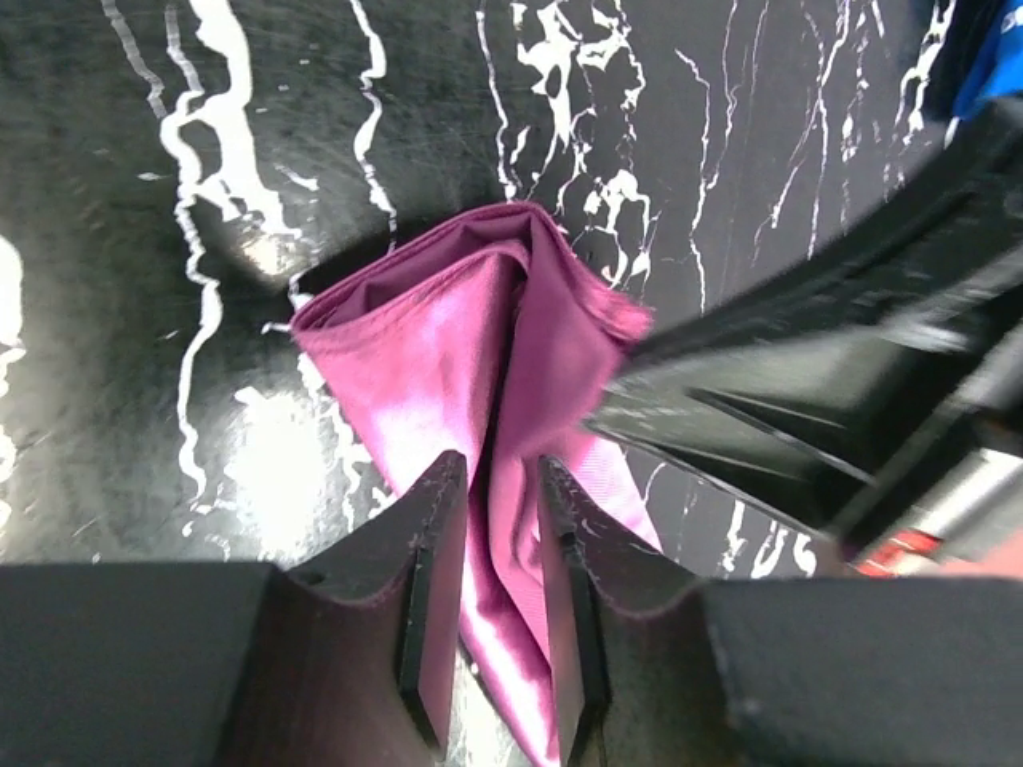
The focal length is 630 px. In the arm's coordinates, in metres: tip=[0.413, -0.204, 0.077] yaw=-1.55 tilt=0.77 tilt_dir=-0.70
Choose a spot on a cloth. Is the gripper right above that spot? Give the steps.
Cloth: at (996, 75)
Where the gripper would land: (428, 416)
Gap right in the image ≈ 0.300 m
Gap up in the image ≈ 0.120 m
Image right, in the arm's axes = (cos(yaw), sin(yaw)) = (cos(-1.55), sin(-1.55)) = (0.021, -1.000)
Image up, in the arm's axes = (-sin(yaw), cos(yaw)) = (1.000, 0.021)
Move = gap right × image right + gap up × image up = 0.300 × (0.021, -1.000) + 0.120 × (1.000, 0.021) = (0.126, -0.297) m
Target = tip + move = (0.413, -0.204) + (0.126, -0.297) = (0.539, -0.501) m
Length of the move = √(0.126² + (-0.297)²) = 0.323 m
Lined up (within 0.02 m)? 0.323 ≥ 0.02, so no
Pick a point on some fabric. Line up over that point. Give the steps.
Fabric: at (473, 344)
Where the gripper would land: (428, 416)
Gap right in the image ≈ 0.014 m
Gap up in the image ≈ 0.021 m
Image right, in the arm's axes = (cos(yaw), sin(yaw)) = (cos(-1.55), sin(-1.55)) = (0.021, -1.000)
Image up, in the arm's axes = (-sin(yaw), cos(yaw)) = (1.000, 0.021)
Move = gap right × image right + gap up × image up = 0.014 × (0.021, -1.000) + 0.021 × (1.000, 0.021) = (0.021, -0.014) m
Target = tip + move = (0.413, -0.204) + (0.021, -0.014) = (0.434, -0.218) m
Length of the move = √(0.021² + (-0.014)²) = 0.025 m
Lined up already (within 0.02 m)? 0.025 ≥ 0.02, so no
